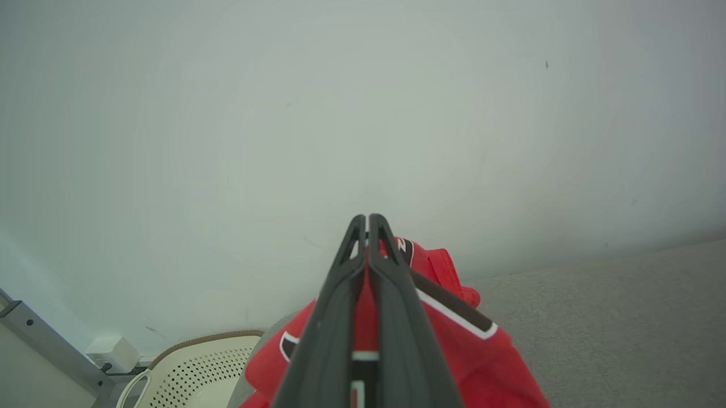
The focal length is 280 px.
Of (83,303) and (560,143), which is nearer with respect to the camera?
(560,143)

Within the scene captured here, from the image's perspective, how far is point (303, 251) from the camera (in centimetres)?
46.2

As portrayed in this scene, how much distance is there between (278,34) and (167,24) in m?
0.142

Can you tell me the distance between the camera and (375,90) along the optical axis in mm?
354

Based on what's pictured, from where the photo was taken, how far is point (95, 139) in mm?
395

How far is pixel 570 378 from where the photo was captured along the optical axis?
220 millimetres

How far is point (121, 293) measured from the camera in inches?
20.58

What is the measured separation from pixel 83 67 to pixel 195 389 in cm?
64.4

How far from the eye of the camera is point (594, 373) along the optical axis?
0.716 ft

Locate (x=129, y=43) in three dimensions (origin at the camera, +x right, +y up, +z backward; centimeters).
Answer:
(-30.1, 19.8, -34.3)

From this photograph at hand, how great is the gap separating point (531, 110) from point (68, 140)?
668 millimetres

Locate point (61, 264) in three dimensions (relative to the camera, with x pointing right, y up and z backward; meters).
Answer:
(-0.578, -0.132, -0.501)

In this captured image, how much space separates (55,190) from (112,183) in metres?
0.117

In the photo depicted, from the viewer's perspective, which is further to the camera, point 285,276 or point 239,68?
point 285,276

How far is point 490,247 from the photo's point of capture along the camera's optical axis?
44.5 cm

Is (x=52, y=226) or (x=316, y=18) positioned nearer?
(x=316, y=18)

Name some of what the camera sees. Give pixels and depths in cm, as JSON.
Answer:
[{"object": "cream perforated basket", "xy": [193, 368], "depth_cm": 58.2}]

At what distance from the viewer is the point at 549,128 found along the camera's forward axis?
36.3 cm
